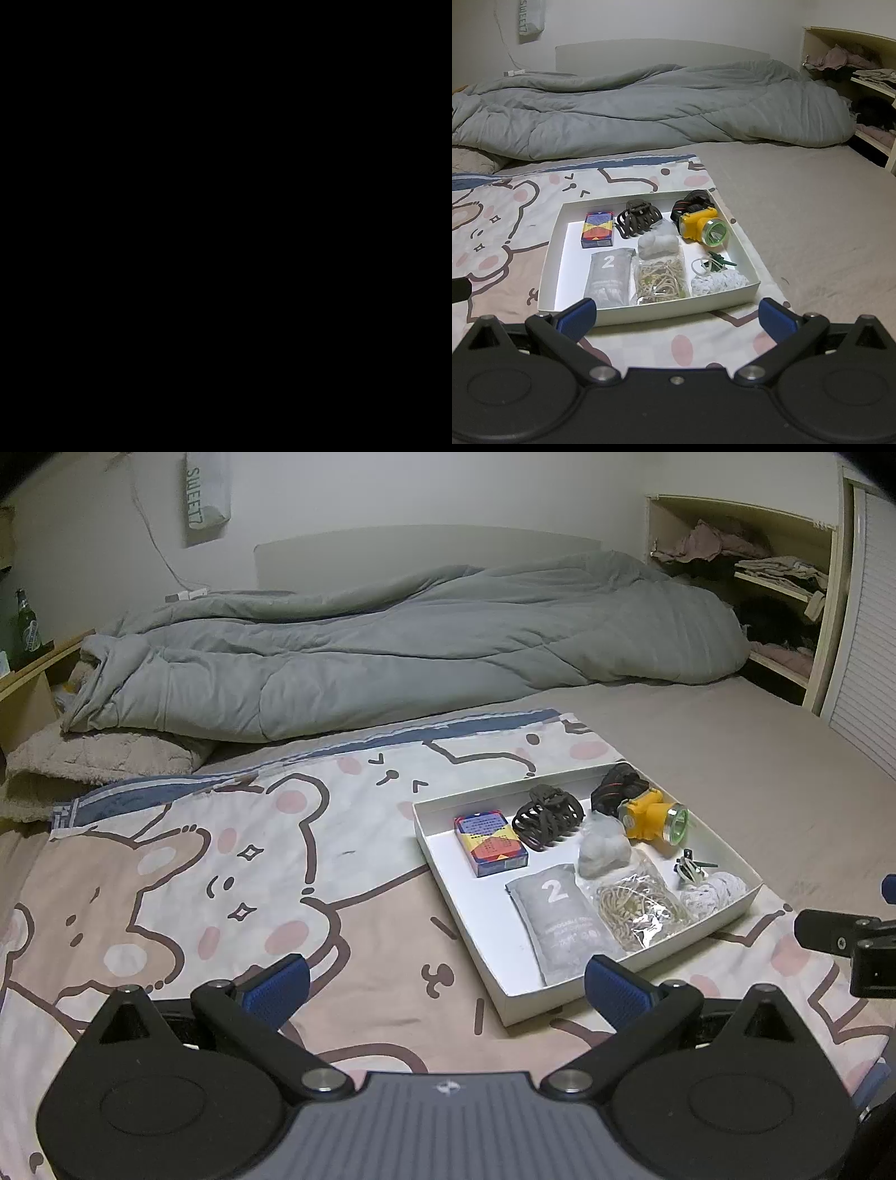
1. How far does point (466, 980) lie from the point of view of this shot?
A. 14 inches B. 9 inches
A.
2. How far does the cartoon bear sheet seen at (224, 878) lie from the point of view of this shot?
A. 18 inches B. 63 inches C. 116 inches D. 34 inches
A.
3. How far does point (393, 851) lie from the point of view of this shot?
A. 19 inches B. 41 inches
A.
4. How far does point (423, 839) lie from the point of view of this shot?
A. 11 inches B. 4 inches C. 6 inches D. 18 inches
D.
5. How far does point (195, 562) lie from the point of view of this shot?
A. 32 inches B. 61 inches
A.
